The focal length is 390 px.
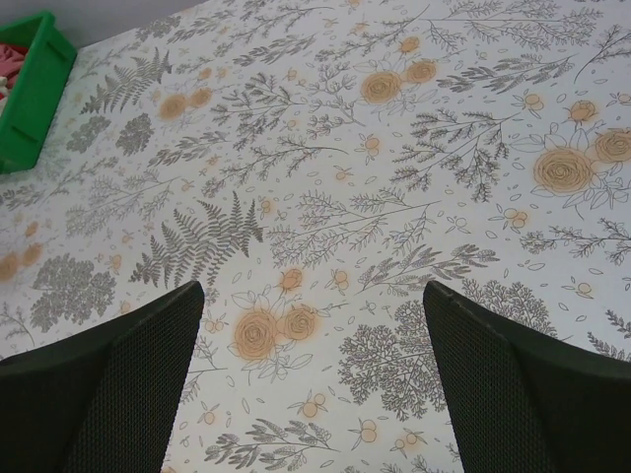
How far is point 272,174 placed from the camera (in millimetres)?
388

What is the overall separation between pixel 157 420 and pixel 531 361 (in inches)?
3.78

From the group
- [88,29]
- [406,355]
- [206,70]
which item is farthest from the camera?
[88,29]

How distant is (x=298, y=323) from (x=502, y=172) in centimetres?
20.6

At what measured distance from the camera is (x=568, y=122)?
306mm

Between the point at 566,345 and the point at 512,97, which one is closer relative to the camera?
the point at 566,345

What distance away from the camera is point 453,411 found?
11.8cm

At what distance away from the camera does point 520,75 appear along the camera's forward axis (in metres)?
0.335

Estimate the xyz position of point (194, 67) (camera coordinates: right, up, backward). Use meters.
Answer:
(-0.156, 0.223, -0.495)

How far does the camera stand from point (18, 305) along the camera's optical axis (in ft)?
1.464

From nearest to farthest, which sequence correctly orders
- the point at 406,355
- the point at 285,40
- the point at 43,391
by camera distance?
the point at 43,391 < the point at 406,355 < the point at 285,40

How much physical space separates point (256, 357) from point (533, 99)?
1.046 feet

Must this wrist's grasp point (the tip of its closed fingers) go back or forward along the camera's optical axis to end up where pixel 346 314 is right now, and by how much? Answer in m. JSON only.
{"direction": "forward", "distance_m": 0.163}

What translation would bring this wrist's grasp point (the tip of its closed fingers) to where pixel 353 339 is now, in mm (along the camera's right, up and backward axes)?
(31, -58, -154)

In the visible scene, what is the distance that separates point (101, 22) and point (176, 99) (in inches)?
10.08

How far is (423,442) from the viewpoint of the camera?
0.262 meters

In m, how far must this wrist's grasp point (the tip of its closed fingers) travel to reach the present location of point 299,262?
0.194

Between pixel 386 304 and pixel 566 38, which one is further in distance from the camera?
pixel 566 38

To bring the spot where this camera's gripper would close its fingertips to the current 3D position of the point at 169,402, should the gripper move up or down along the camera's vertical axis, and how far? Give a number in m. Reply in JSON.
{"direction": "down", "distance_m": 0.030}

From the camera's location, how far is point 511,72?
0.339m

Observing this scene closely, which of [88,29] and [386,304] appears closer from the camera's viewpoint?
[386,304]

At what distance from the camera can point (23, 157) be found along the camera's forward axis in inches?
20.60

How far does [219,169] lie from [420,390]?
11.47 inches

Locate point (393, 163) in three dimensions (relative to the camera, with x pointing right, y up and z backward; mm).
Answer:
(70, 70, -347)

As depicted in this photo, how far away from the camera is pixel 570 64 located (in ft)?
1.062

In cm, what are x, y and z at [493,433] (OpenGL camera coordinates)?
(4.2, -4.6, -9.1)

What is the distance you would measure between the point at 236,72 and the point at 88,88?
259 millimetres
